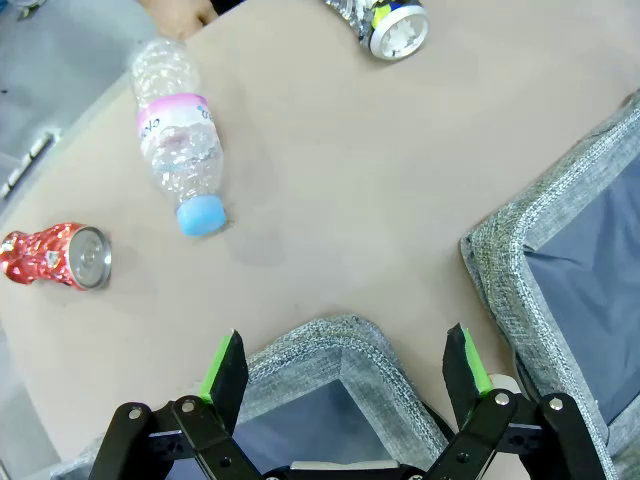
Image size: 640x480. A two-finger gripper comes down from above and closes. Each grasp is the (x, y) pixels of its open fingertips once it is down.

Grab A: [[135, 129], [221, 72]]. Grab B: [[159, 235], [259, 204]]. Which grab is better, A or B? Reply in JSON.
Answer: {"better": "A", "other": "off_balance"}

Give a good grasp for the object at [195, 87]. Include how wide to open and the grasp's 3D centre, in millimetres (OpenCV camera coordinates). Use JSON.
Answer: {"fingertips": [[139, 154], [234, 112]], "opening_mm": 84, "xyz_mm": [-104, -83, 248]}

